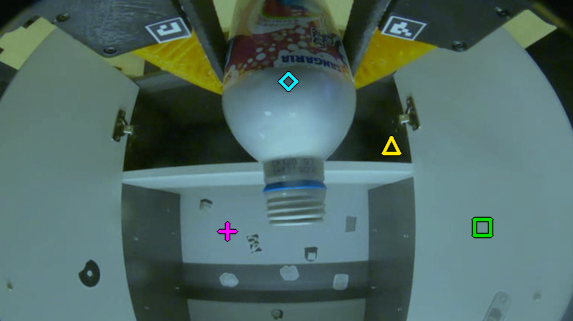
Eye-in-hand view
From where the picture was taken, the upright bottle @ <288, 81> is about 87 mm away.
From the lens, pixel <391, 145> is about 388 mm away.
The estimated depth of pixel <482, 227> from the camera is 163 mm.
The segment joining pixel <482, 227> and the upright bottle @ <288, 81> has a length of 223 mm.
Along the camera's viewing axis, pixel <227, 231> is 546 mm out.
